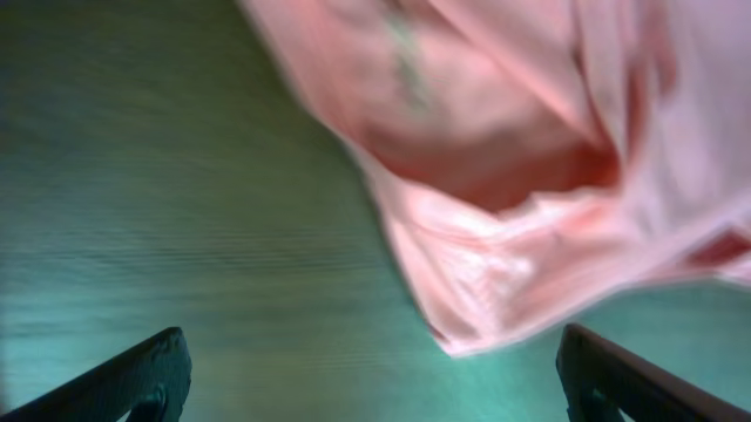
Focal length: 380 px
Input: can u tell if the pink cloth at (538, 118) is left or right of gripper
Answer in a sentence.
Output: The side of the gripper that the pink cloth at (538, 118) is on is the right.
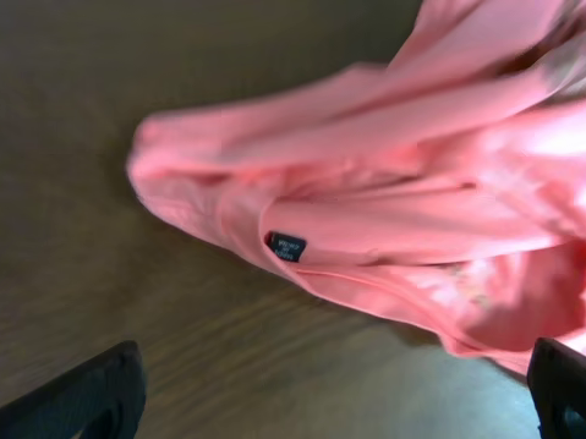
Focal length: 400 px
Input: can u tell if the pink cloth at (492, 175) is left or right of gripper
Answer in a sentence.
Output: The side of the gripper that the pink cloth at (492, 175) is on is the right.
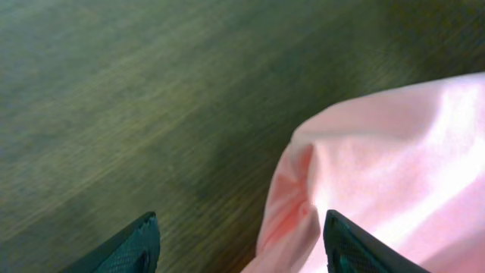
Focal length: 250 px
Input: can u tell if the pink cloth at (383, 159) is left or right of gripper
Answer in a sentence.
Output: The side of the gripper that the pink cloth at (383, 159) is on is the right.
